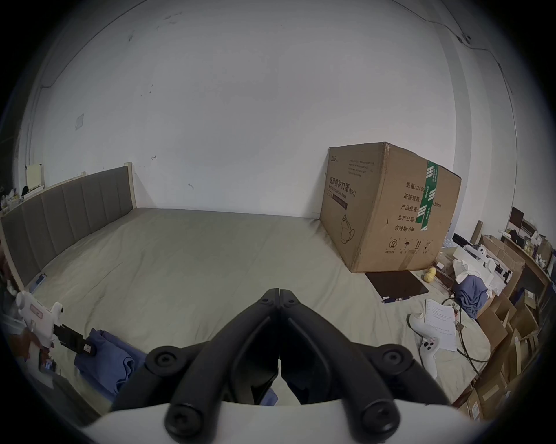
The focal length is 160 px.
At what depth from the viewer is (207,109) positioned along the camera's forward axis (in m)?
0.852

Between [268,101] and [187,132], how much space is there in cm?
57.8

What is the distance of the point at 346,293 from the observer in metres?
0.480

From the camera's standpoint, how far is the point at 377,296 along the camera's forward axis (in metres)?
0.460

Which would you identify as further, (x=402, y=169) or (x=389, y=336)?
(x=402, y=169)

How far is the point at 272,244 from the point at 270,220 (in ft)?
0.932

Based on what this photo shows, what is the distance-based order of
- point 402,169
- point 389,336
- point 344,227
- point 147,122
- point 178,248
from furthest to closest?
1. point 147,122
2. point 344,227
3. point 178,248
4. point 402,169
5. point 389,336

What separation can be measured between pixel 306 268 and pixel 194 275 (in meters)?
0.406

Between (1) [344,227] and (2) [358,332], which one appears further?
(1) [344,227]

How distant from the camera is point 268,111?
88.0cm

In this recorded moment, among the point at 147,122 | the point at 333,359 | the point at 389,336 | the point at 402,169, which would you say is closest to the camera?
the point at 333,359

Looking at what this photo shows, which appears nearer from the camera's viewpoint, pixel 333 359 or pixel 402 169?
pixel 333 359

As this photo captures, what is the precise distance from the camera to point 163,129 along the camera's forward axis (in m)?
0.869

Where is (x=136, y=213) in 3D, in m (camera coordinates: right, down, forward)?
(-1.056, -0.069, 0.940)

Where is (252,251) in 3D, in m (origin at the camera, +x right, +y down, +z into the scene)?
(-0.105, 0.122, 0.668)

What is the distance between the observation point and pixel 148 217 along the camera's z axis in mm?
883

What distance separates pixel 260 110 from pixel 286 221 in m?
0.727

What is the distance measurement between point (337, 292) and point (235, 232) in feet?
1.833

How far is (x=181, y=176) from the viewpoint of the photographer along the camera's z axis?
101.1 centimetres

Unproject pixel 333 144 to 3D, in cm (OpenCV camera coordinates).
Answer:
(36.4, -51.3, 96.4)

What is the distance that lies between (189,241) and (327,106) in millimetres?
1121

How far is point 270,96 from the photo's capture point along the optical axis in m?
0.841

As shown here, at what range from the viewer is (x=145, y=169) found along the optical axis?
0.966 meters
